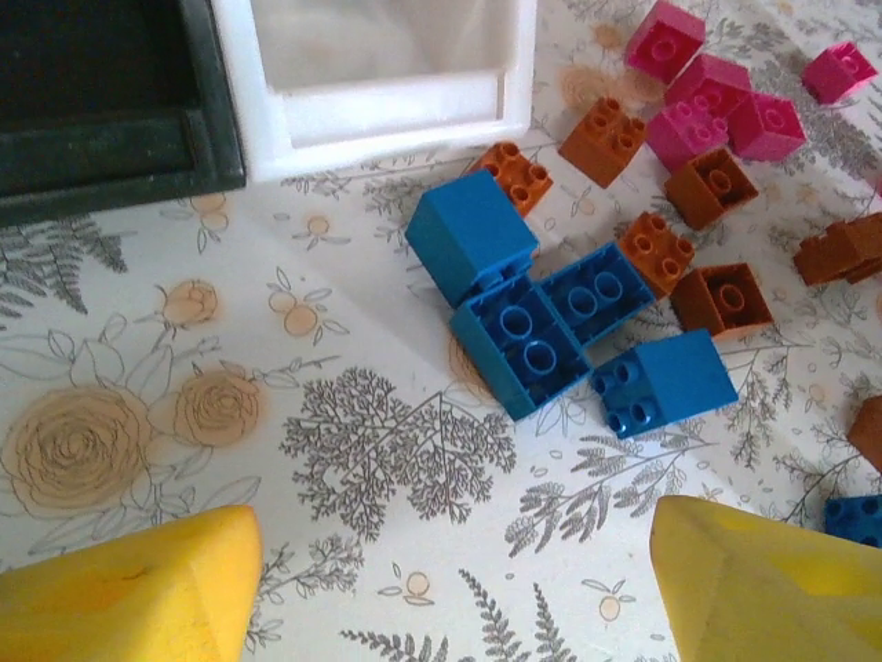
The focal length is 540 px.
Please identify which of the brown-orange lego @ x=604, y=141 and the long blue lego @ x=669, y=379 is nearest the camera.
the long blue lego

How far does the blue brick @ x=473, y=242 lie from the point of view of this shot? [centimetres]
roughly 20.0 cm

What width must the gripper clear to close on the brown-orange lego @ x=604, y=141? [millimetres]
roughly 30 mm

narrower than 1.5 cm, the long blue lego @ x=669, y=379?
no

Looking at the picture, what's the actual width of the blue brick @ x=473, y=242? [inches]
roughly 1.6 in

